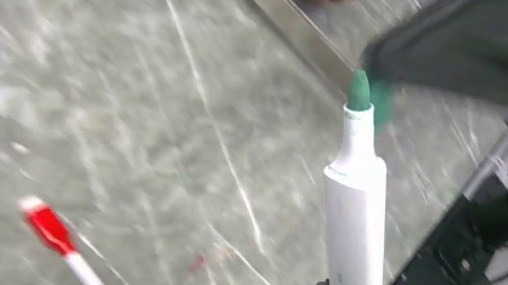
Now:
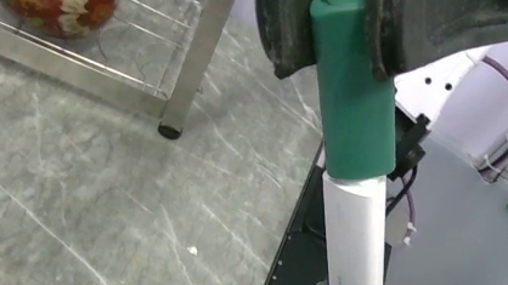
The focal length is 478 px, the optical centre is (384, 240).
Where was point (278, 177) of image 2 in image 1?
[428, 193]
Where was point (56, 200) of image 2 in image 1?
[245, 143]
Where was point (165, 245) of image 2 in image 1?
[316, 220]
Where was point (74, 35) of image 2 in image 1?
[315, 1]
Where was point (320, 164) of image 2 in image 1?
[467, 195]
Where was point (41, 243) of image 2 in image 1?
[222, 177]
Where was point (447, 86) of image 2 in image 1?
out of view
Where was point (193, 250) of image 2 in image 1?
hidden
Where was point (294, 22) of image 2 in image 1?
moved
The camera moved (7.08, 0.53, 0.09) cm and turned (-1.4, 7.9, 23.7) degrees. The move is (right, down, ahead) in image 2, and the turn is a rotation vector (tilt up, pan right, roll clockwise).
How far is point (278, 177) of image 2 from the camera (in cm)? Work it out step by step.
Same point in image 1: (428, 193)
Lens distortion: small
Corrected for the turn = (428, 193) rotated by (1.4, -7.9, -23.7) degrees = (339, 181)
Disparity in x = 339 - 278 = 61 px
Pixels from centre = 339 - 384 = -45 px
Depth = (focal length * move right - pixels from centre * move ahead) / disparity = (478 * 7.08 - (-45) * 0.09) / 61 = (3384.24 - (-4.05)) / 61 = 3388.29 / 61 = 55.5 cm
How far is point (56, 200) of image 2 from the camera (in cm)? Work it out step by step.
Same point in image 1: (245, 143)
Lens distortion: too large to triangulate
Depth: about 39.0 cm
